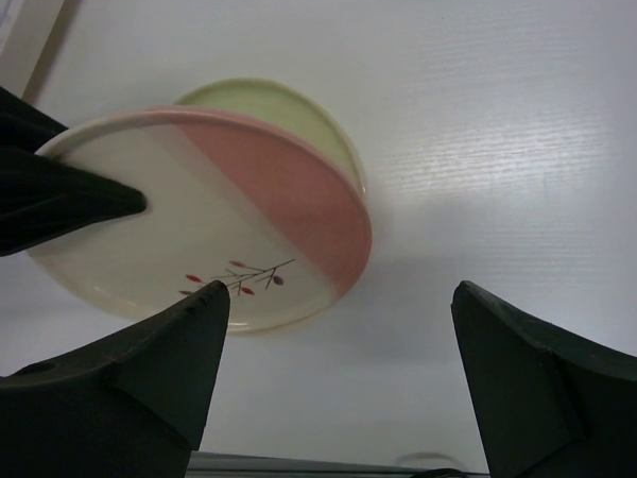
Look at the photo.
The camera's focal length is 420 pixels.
how much do we shift the wrist sideways to center the fingers on the cream-and-pink round plate @ <251, 211>
Answer in millimetres. -> left 52 millimeters
need to line the fingers up with the mint-green plate @ <265, 100>, which way, left or right? -> left
Along the approach vector, what's the offset from the TCP to the mint-green plate @ <265, 100>, in millimetres? -> approximately 207 millimeters
how far away is the cream-and-pink round plate @ <251, 211> from the camera in this shot
Answer in millimetres. -> approximately 243 millimeters
